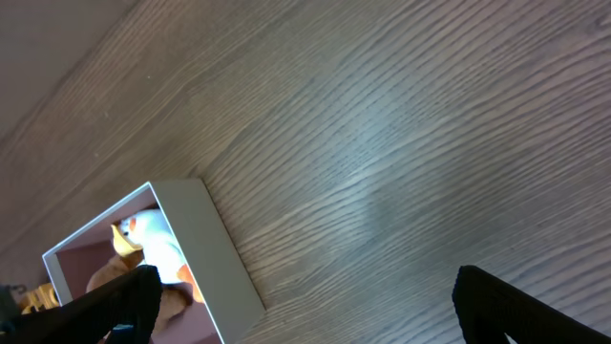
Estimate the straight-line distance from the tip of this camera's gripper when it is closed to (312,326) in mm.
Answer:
313

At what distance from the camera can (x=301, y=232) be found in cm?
37.3

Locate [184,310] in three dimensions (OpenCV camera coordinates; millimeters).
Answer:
(-162, 191, 422)

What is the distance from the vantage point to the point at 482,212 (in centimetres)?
31.3

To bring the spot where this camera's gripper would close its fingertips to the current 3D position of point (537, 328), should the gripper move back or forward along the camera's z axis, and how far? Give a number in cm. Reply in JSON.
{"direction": "back", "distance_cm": 3.4}

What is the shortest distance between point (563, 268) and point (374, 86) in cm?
25.7

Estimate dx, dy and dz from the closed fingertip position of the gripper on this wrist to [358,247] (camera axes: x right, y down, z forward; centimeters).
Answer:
(6.4, 5.2, 25.7)

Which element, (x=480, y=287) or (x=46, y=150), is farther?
(x=46, y=150)

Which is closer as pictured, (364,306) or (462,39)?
(462,39)

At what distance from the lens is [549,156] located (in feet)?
0.967

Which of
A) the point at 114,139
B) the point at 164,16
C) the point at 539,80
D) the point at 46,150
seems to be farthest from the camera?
the point at 46,150

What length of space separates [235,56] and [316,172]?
0.183 m

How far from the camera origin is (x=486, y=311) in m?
0.077

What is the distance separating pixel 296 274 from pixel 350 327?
3.37 inches

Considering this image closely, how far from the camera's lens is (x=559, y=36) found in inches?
11.48

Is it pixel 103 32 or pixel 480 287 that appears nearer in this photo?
pixel 480 287

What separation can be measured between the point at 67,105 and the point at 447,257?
1.926ft

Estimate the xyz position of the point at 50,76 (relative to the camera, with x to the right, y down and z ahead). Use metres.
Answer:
(-0.410, -0.152, 0.498)

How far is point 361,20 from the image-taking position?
0.348 meters

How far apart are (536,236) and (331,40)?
0.296m

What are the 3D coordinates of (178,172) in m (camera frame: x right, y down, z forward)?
(-0.172, 0.002, 0.426)

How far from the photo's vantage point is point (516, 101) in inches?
11.92

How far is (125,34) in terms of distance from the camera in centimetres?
45.3

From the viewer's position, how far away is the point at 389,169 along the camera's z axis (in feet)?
1.119

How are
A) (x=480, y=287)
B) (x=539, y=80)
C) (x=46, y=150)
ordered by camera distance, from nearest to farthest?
(x=480, y=287) → (x=539, y=80) → (x=46, y=150)

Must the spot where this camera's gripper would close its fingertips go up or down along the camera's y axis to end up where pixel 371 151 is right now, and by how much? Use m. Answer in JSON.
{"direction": "up", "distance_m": 0.056}

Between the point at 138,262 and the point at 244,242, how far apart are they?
0.138 m
